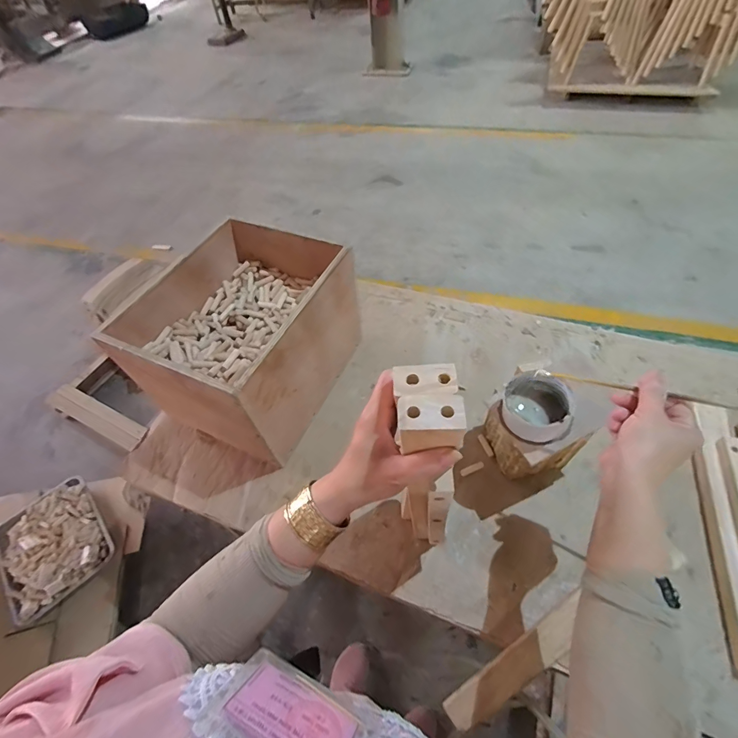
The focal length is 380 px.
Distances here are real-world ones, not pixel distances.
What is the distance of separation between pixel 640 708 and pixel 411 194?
285.8cm

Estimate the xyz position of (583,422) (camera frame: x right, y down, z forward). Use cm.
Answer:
(27.9, 7.0, 49.1)

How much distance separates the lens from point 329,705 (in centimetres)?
26.1

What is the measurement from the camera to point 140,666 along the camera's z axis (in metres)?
0.28

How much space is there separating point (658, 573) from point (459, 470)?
0.33m

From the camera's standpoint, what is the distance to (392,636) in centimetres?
118.7

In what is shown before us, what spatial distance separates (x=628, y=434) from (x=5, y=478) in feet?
8.38

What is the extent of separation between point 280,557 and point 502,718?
1.13 metres

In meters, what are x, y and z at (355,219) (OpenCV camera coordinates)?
(-0.094, -1.029, 2.599)

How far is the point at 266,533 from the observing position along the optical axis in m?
0.34

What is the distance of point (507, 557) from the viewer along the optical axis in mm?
548

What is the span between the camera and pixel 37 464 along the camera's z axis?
6.040 ft

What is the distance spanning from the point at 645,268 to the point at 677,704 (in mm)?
2395

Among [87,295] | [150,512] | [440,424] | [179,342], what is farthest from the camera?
[87,295]

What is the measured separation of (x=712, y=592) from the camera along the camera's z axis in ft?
1.66

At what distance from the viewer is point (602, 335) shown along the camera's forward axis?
0.78 meters

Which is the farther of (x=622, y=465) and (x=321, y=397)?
(x=321, y=397)

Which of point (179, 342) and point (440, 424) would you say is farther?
point (179, 342)

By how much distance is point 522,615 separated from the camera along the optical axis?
0.51 meters

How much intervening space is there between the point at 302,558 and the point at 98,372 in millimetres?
2070

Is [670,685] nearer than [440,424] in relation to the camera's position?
No

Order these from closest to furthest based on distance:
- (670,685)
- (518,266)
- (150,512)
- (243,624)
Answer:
(243,624) → (670,685) → (150,512) → (518,266)

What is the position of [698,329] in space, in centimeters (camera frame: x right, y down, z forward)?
(157.0, -19.1, 179.7)
